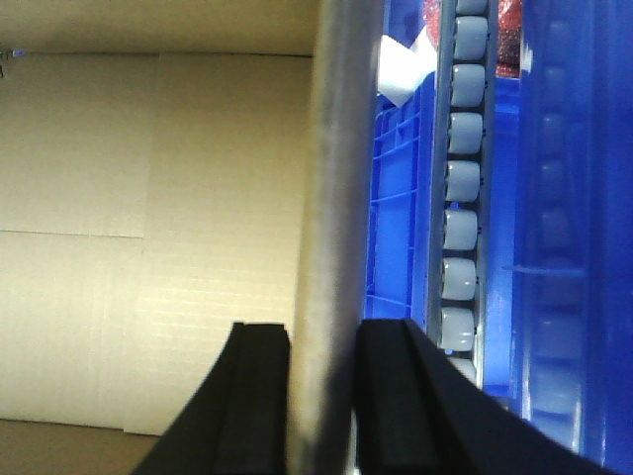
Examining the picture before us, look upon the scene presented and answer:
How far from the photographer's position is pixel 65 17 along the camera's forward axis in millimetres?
293

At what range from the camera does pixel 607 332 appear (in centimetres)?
19.6

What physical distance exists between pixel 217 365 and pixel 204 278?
0.235 metres

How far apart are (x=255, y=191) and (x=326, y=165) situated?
242mm

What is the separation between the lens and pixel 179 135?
33.6 cm

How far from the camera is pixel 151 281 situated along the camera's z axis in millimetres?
332

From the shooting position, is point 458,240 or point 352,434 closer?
point 352,434

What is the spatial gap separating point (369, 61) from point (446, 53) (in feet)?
1.035

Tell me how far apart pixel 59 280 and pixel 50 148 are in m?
0.092

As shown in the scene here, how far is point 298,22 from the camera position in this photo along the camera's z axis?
0.932 feet

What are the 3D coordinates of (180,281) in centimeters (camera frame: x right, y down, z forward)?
(-9.0, 4.1, 32.9)

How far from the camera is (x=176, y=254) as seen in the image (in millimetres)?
330

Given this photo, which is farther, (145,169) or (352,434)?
(145,169)

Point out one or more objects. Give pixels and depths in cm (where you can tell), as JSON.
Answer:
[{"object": "box", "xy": [149, 198], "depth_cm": 33.6}, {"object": "blue bin", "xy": [401, 198]}]

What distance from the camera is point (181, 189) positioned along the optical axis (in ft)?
1.092

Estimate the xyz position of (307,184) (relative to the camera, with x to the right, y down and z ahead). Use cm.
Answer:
(-0.2, -0.7, 9.3)

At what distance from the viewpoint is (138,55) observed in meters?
0.350
